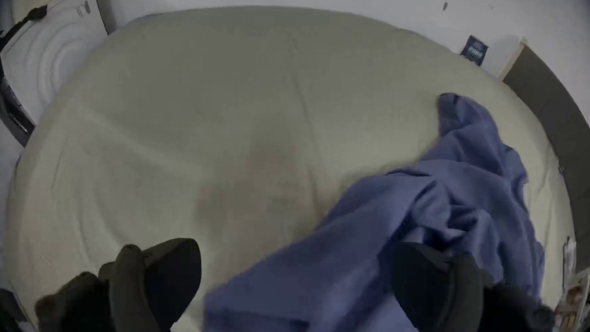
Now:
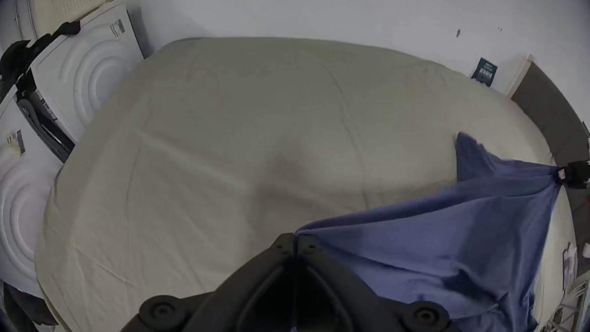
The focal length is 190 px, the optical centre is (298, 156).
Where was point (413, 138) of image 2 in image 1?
[391, 96]
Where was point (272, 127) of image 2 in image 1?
[198, 81]
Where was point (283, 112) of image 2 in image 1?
[217, 65]
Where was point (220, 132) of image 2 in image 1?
[142, 93]
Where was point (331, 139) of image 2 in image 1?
[270, 91]
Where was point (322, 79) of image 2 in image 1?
[277, 35]
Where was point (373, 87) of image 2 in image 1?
[340, 43]
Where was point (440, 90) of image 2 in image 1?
[425, 57]
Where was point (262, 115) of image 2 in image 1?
[191, 71]
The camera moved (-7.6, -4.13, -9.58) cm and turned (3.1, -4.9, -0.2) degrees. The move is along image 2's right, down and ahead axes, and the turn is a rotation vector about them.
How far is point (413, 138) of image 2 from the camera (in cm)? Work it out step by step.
Match in image 1: (391, 96)
Lens distortion: too large to triangulate
Depth by eye ≈ 35.4 cm
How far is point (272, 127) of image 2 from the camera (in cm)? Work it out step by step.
Match in image 1: (198, 81)
Lens distortion: too large to triangulate
Depth by eye ≈ 35.3 cm
